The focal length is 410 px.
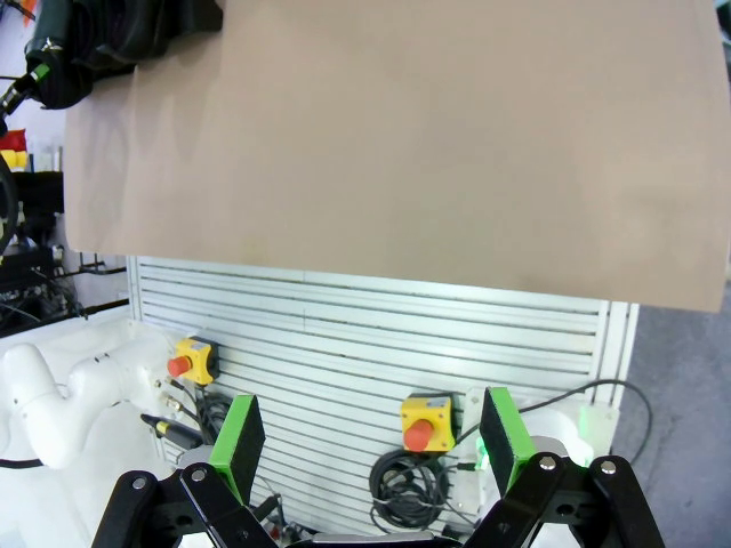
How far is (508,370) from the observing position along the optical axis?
0.581m

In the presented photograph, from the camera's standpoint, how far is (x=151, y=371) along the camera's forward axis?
792mm

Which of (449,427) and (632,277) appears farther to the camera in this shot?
(449,427)

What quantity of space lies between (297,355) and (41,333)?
2.336 feet

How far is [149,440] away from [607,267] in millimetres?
1177

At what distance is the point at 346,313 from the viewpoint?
0.678 metres

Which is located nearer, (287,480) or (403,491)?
(403,491)

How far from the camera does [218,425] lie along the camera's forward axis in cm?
83.3

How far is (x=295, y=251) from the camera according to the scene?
1.751 ft

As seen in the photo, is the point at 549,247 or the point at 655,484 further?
the point at 655,484

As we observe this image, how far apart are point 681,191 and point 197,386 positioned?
0.920 meters

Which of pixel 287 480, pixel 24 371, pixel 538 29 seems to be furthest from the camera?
pixel 287 480

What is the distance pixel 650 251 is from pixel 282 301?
582 mm

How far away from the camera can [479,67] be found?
39.9 cm

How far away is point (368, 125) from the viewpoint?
0.463m

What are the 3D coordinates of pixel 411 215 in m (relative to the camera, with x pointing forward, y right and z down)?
(0.463, 0.053, -0.076)

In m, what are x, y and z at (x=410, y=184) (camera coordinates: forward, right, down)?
(0.456, 0.051, -0.111)

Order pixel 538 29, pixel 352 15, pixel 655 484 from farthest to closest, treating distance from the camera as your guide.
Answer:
pixel 655 484 > pixel 352 15 > pixel 538 29

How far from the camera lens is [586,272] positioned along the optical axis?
39.5 cm

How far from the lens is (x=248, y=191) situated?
54.8 centimetres

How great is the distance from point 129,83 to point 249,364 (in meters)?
0.600

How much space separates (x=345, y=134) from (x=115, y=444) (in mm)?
1037

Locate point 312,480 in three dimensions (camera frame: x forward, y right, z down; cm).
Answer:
(78.3, -10.9, 40.8)
